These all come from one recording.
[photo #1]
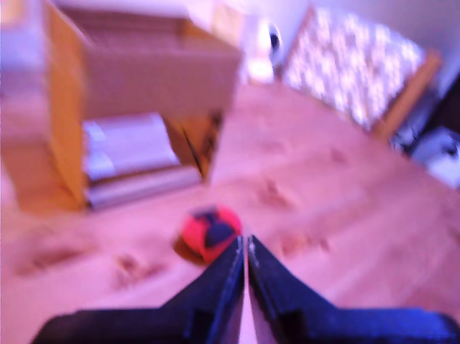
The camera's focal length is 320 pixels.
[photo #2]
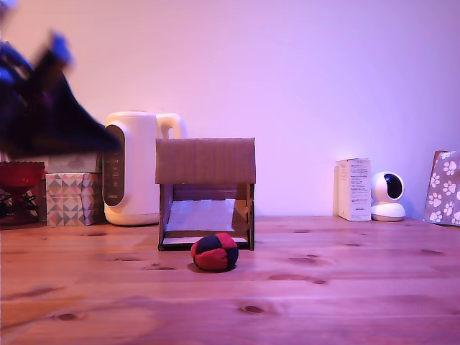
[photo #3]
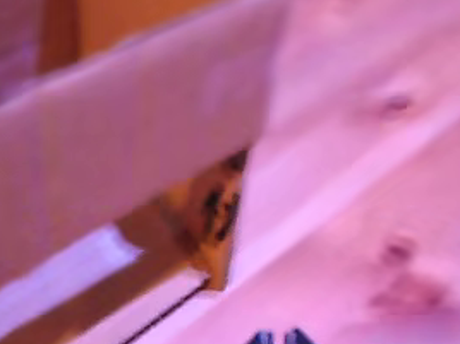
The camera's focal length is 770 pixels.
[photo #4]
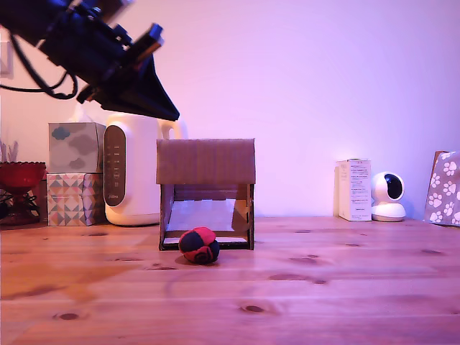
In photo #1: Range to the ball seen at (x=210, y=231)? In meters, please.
0.314 meters
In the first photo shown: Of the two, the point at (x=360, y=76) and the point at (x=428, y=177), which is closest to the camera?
the point at (x=428, y=177)
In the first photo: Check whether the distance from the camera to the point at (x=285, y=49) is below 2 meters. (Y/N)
Y
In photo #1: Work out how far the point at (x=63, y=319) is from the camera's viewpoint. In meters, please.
0.055 meters
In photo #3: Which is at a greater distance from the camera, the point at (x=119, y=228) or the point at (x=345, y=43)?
the point at (x=345, y=43)
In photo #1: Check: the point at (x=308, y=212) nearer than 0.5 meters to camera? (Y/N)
Y
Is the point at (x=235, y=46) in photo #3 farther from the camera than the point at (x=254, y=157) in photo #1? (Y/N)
N
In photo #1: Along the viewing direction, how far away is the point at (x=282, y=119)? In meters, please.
0.552 meters
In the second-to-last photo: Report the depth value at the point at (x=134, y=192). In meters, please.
0.260 meters
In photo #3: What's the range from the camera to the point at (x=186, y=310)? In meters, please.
0.354 meters
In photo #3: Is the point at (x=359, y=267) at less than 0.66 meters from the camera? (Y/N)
Y
